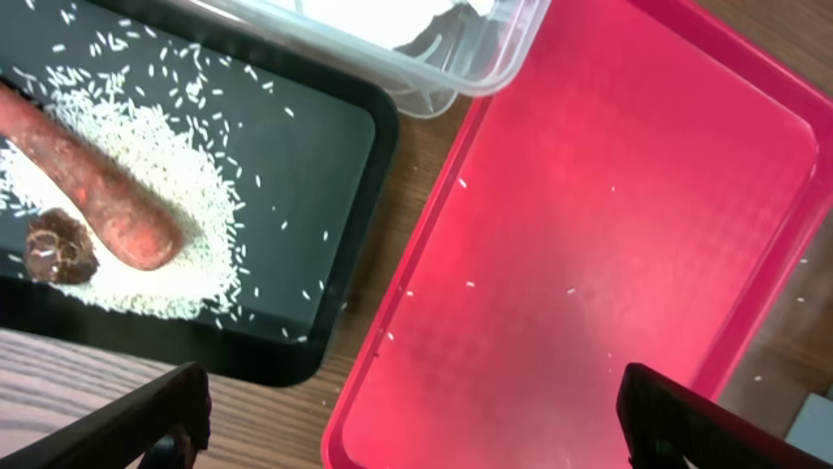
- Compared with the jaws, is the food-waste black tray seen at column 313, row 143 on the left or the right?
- Should be left.
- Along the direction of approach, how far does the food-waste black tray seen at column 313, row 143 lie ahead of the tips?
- About 7.5 in, forward only.
